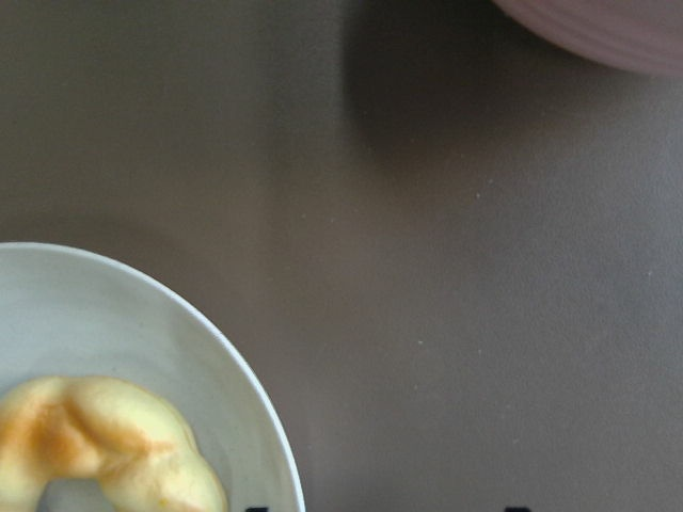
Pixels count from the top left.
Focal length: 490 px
### Let me know the depth of pixel (410, 447).
17.8 centimeters

### At what distance from the camera does pixel (655, 223) appear?
17.5 centimeters

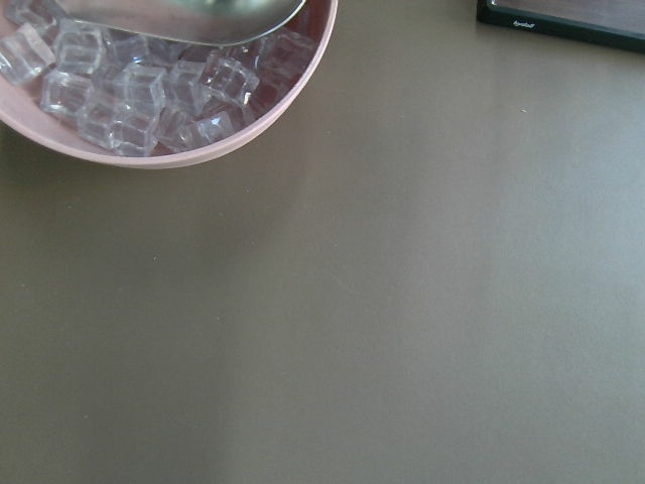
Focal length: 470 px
### Let me know the depth of pixel (330, 348).
31.4 centimeters

### At what distance from the camera does pixel (457, 172) appear?
33.5 centimeters

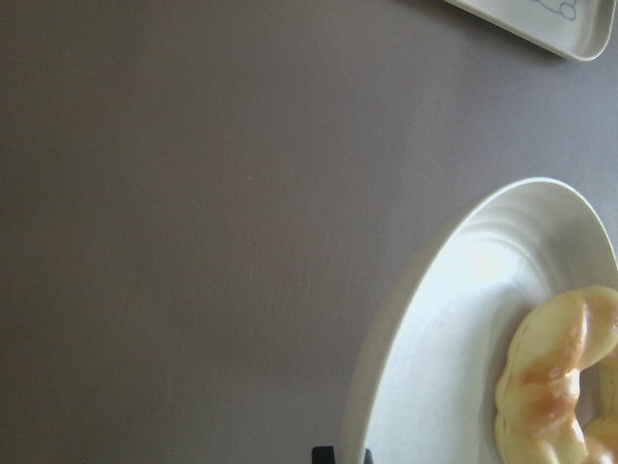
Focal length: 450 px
### Let me know the depth of pixel (589, 185).
38.8 centimeters

### At what distance from the camera does pixel (543, 30) appear?
35.6 centimeters

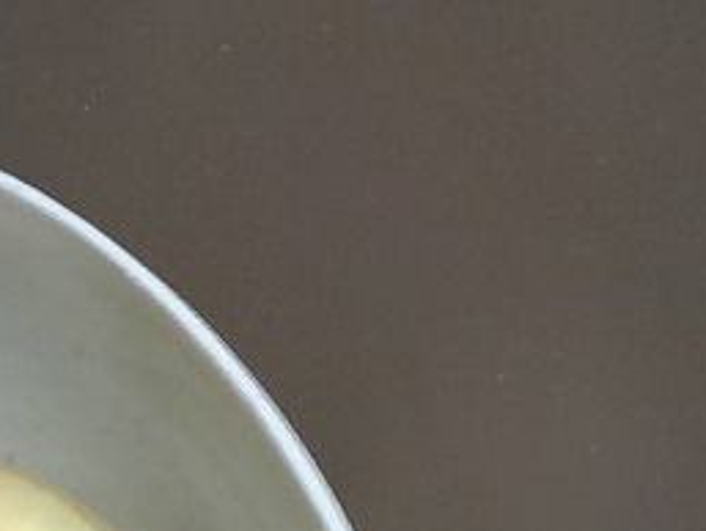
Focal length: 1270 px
### Let me know the depth of pixel (652, 12).
26.6 centimeters

### At what distance from the camera does pixel (168, 273) appear?
30.8 centimeters

